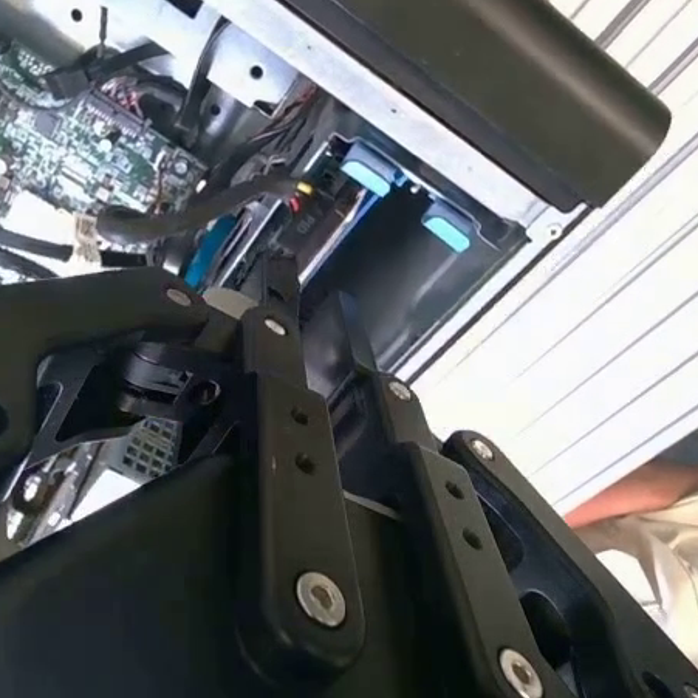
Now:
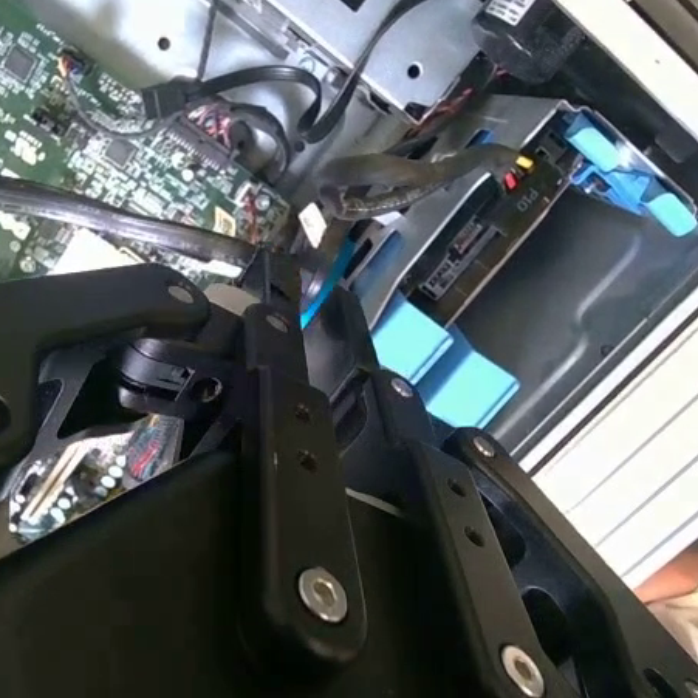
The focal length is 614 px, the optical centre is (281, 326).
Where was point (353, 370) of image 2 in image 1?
on the gripper
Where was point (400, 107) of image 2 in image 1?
[248, 105]
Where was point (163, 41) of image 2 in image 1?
[75, 12]
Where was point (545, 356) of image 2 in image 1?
[382, 338]
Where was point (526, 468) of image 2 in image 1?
hidden
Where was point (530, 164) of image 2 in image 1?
[309, 190]
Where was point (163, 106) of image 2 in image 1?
[68, 89]
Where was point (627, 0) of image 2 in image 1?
[362, 62]
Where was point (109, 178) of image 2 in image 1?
[41, 146]
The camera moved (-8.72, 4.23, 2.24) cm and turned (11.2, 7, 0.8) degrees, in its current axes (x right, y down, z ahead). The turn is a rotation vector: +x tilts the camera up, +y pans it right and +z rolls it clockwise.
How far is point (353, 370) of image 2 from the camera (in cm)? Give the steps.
Same point in image 1: it moves with the camera, so can't triangulate
Depth by eye ≈ 12.4 cm
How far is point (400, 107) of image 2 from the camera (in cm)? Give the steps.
Same point in image 1: (248, 105)
Lens distortion: small
With the camera's turn undone = (248, 105) rotated by (-11.2, -7, -0.8) degrees = (173, 232)
Shift in x = 173 − 400 = -227 px
Pixels from centre = 173 − 281 = -108 px
Depth = (focal length × move right − pixels from centre × move ahead) ÷ shift = (614 × (-8.72) − (-108) × 2.24) ÷ (-227) = (-5354.08 − (-241.92)) ÷ (-227) = -5112.16 ÷ (-227) = 22.5 cm
